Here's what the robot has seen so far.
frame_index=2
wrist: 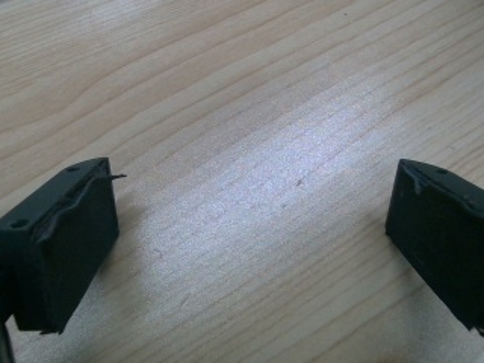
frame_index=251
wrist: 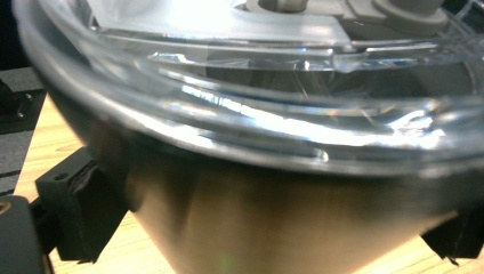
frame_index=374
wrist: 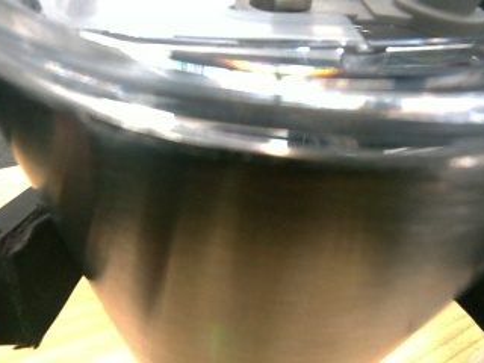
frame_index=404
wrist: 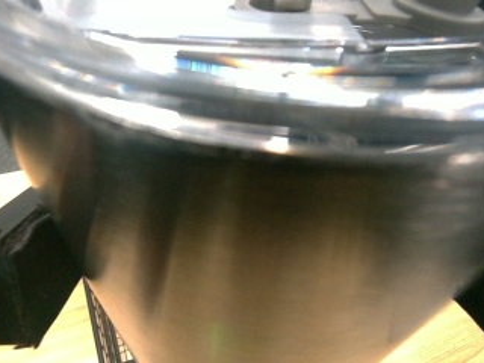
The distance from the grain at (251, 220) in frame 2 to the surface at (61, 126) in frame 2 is 76 mm.
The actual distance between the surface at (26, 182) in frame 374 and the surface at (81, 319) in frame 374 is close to 199 mm.
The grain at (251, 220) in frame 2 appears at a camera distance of 105 mm.
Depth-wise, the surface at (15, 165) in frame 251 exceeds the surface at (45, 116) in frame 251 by 682 mm.
